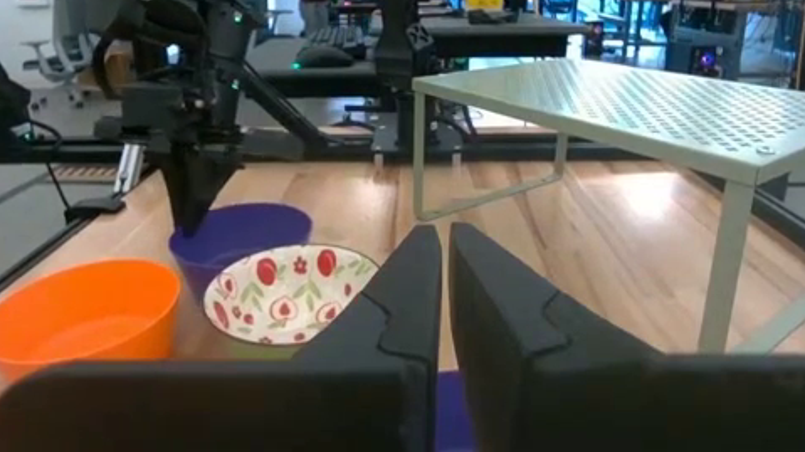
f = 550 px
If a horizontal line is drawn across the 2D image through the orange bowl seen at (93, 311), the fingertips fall above it.
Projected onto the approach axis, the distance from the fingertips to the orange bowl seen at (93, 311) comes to 23.8 centimetres.
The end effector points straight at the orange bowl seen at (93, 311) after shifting 23.5 centimetres to the left and 19.5 centimetres down.
